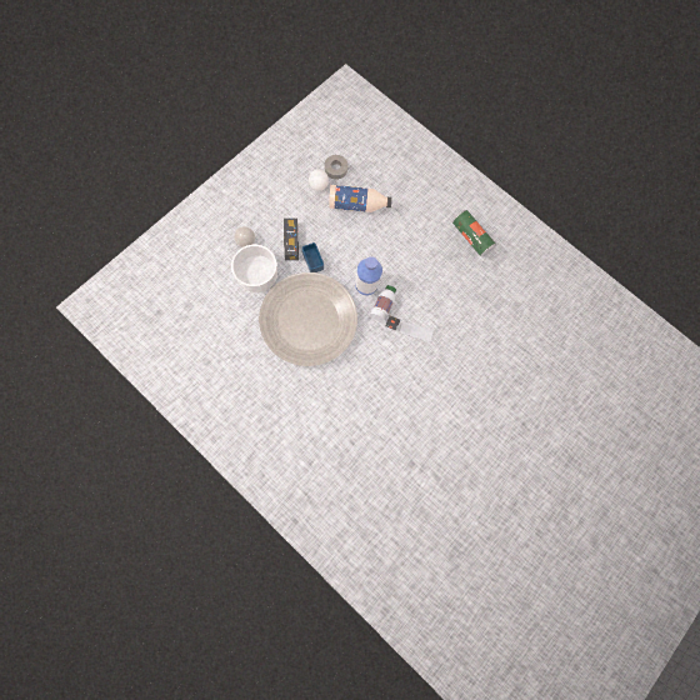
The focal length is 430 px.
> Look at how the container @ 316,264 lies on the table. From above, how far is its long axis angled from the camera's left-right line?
68°.
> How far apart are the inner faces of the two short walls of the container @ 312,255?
67 mm.
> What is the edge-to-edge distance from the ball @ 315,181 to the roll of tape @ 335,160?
16 mm.
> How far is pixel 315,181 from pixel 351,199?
117 mm.
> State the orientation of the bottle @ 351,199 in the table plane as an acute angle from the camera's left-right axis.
4°.
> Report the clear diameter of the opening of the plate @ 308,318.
256 mm.
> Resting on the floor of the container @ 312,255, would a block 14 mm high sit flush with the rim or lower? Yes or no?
Yes.
